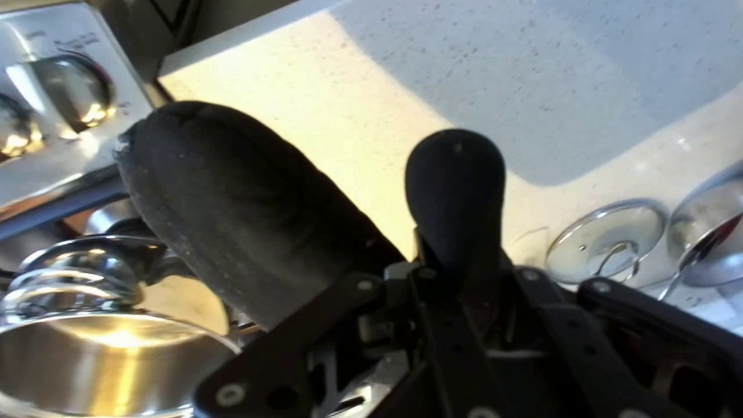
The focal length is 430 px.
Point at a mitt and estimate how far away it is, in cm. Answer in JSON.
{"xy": [249, 209], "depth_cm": 17.0}
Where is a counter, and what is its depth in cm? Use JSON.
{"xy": [371, 128], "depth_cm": 39.6}
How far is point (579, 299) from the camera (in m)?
0.121
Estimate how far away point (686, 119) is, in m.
0.462
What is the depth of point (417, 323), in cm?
9.9
